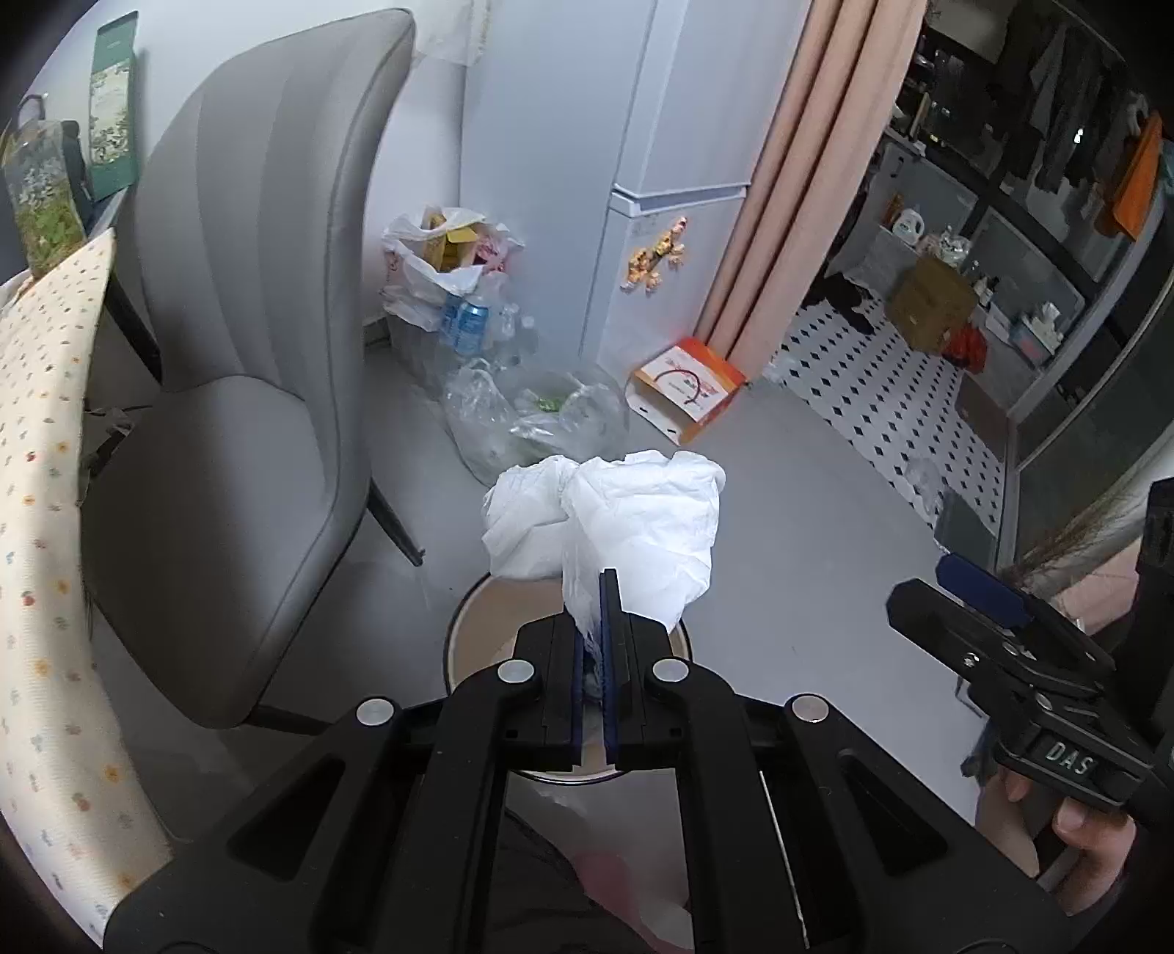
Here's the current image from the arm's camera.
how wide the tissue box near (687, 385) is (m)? ~0.220 meters
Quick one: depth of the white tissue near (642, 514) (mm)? ~137 millimeters
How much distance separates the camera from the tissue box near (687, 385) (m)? ~1.107 meters
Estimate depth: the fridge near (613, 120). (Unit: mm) ~572 millimeters
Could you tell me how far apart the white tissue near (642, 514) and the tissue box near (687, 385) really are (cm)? ~102.3 centimeters
